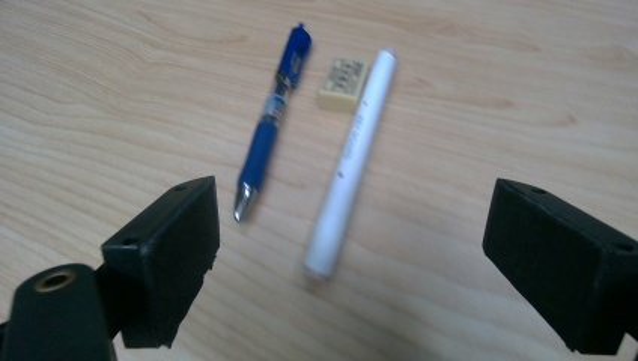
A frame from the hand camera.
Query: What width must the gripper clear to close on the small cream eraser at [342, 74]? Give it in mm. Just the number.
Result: 21
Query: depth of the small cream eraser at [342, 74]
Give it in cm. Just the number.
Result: 18.5
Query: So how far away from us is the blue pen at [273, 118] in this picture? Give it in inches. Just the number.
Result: 6.8
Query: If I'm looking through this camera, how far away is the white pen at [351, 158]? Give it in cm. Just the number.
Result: 15.5
